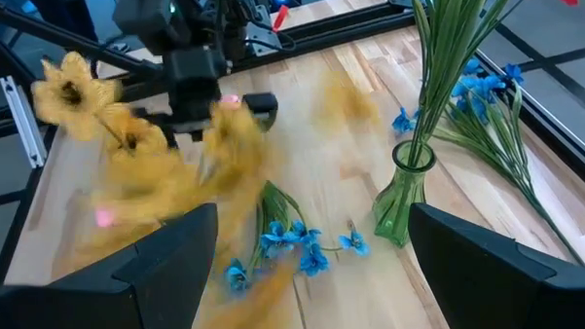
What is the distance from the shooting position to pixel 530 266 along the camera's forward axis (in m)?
0.063

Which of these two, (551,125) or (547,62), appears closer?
(551,125)

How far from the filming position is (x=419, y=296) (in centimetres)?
32.3

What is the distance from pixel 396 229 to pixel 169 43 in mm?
321

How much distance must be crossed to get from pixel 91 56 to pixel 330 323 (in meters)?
0.539

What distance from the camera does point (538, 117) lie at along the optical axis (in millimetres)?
415

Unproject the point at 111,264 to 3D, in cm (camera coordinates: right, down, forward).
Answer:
(-3.7, 2.1, 6.4)

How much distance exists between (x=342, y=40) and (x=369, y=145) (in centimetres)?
26.2

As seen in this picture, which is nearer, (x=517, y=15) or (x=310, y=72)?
(x=310, y=72)

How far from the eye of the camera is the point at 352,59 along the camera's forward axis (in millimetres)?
575

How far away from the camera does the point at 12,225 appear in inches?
17.98

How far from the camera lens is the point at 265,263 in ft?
1.207

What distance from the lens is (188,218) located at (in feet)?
0.292

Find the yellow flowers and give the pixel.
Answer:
[167,159]

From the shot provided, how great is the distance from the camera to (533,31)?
1.867 meters

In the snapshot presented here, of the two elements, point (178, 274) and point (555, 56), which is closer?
point (178, 274)

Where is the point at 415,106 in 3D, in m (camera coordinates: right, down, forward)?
(0.187, -0.088, 0.481)

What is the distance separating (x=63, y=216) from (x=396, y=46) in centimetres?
61.5
